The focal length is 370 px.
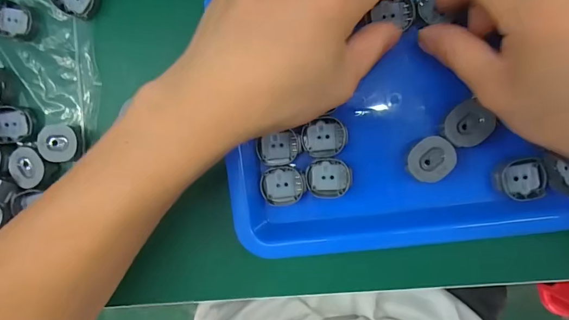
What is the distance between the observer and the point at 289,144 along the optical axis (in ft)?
0.776

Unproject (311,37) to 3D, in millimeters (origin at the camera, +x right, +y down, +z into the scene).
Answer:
(11, -50, 150)

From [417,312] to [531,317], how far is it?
0.779 metres

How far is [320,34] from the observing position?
0.496ft

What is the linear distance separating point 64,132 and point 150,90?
4.37 inches

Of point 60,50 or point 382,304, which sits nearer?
point 60,50

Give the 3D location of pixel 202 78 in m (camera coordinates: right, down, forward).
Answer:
(-0.037, -0.036, 0.163)

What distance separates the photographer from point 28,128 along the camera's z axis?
0.840 feet

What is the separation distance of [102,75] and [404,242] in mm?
233

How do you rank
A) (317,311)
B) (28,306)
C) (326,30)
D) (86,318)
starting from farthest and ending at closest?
(317,311), (86,318), (28,306), (326,30)

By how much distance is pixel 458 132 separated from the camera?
0.716 feet

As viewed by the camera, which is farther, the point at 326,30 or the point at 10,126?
the point at 10,126

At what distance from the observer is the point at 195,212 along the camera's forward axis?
0.865 feet

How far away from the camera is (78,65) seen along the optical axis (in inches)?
10.07

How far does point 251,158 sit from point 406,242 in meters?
0.113

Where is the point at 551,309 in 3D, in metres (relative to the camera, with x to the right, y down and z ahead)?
(0.639, 0.357, 0.875)

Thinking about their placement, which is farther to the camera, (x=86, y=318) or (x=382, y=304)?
(x=382, y=304)

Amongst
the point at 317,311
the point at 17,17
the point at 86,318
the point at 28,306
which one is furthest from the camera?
the point at 317,311

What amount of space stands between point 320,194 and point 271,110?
0.090 m

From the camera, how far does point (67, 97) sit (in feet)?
0.837

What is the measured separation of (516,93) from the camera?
0.540 ft

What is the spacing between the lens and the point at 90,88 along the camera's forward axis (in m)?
0.255
